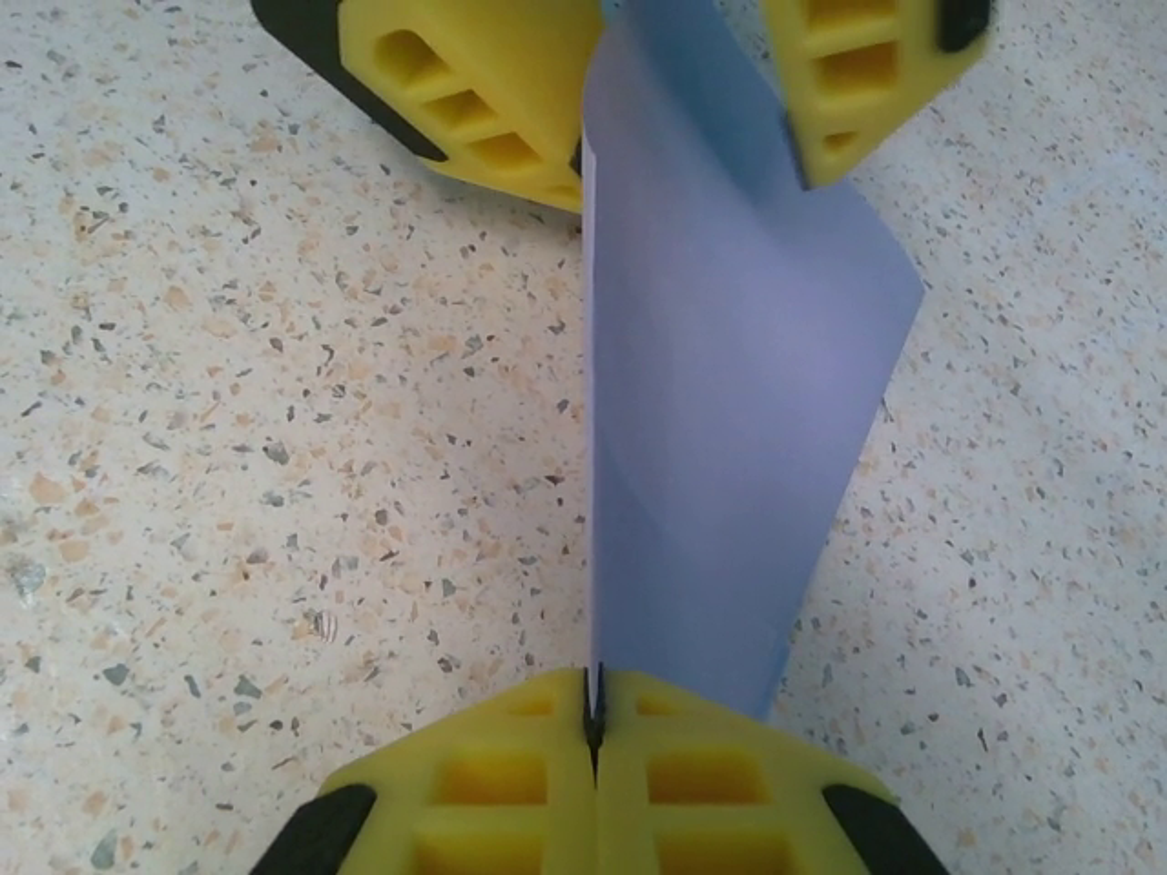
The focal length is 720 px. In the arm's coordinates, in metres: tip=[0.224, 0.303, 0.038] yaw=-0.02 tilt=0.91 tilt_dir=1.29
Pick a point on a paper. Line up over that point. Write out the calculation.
Paper: pixel (755, 299)
Where the gripper would land: (541, 719)
Gap right in the picture ≈ 0.039 m
Gap up in the picture ≈ 0.080 m
Picture right, in the arm's axes = (cos(yaw), sin(yaw)) = (cos(-0.02), sin(-0.02)) = (1.000, -0.020)
Picture up, in the arm's axes = (-sin(yaw), cos(yaw)) = (0.020, 1.000)
Move = gap right · picture right + gap up · picture up = 0.039 · (1.000, -0.020) + 0.080 · (0.020, 1.000) = (0.041, 0.079) m
Goal = tip + move = (0.224, 0.303) + (0.041, 0.079) = (0.265, 0.382) m
Distance to move = √(0.041² + 0.079²) = 0.089 m
Lined up to begin with (within 0.02 m)? 0.089 ≥ 0.02, so no
